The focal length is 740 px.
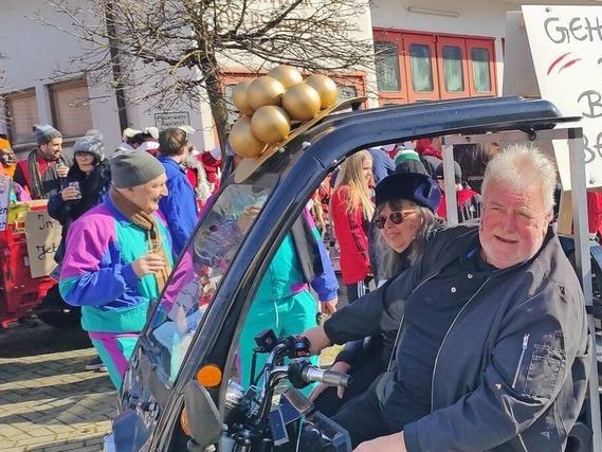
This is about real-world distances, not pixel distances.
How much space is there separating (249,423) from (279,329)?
188cm

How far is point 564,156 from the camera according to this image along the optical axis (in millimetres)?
2573

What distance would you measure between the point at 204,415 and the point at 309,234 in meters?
2.32

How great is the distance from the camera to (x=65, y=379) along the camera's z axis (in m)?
5.91

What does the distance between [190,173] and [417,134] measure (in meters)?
5.75

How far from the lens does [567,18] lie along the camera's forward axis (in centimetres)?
270

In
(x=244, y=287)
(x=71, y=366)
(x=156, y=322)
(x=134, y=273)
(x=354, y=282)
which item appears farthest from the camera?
(x=71, y=366)

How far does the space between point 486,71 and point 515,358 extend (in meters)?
14.9

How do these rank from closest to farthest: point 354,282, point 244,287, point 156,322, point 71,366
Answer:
1. point 244,287
2. point 156,322
3. point 354,282
4. point 71,366

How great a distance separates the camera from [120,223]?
11.6ft

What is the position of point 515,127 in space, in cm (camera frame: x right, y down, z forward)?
(61, -28, 210)

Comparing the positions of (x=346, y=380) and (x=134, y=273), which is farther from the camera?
(x=134, y=273)

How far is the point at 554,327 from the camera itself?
192cm

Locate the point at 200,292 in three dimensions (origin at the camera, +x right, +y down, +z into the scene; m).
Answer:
(-0.29, 0.19, 2.09)

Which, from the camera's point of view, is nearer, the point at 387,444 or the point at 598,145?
the point at 387,444

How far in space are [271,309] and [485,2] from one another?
13.3 meters

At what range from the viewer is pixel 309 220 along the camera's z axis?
396 cm

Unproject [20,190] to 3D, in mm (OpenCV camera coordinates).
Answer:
(-2879, -369, 7500)

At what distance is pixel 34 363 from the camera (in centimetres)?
647

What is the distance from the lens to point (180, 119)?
31.7ft

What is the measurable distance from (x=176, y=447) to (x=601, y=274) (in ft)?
4.26

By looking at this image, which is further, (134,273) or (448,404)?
(134,273)

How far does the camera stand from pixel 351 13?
361 inches
